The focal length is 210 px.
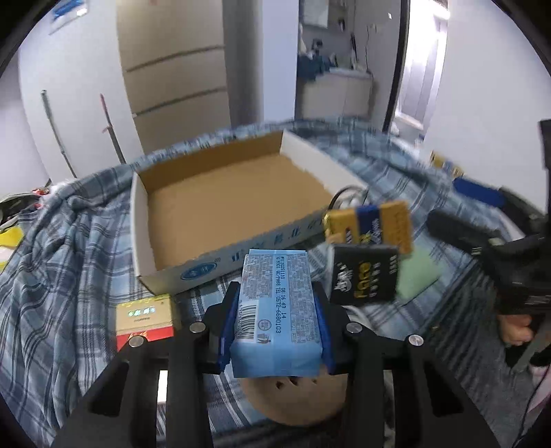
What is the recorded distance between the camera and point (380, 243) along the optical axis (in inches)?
7.03

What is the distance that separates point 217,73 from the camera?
837 mm

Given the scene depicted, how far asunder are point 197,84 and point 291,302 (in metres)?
1.144

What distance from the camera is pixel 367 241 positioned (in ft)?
0.584

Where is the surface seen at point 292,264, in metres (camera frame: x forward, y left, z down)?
(0.128, -0.010, 0.019)

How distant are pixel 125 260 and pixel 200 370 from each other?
202 millimetres

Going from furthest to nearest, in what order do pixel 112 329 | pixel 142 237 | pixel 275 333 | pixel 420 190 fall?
pixel 420 190
pixel 142 237
pixel 112 329
pixel 275 333

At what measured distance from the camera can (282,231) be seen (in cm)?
18.3

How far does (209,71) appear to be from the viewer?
2.647ft

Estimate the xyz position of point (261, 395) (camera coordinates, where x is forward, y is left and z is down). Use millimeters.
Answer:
(100, 9, 99)

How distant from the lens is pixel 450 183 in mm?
315

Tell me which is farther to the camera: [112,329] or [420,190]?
[420,190]

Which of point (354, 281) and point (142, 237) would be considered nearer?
point (354, 281)

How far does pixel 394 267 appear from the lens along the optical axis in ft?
0.511

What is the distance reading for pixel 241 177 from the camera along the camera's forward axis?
0.956 feet

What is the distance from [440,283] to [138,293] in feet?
1.042

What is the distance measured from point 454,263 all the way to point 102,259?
42.7cm

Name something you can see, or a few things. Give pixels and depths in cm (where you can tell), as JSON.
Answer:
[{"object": "round tan disc", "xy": [293, 400], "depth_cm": 9.9}, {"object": "open cardboard box", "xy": [220, 207], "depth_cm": 24.9}, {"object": "light blue tissue pack", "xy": [277, 310], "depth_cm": 9.6}, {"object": "checked blue cloth", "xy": [69, 262]}]
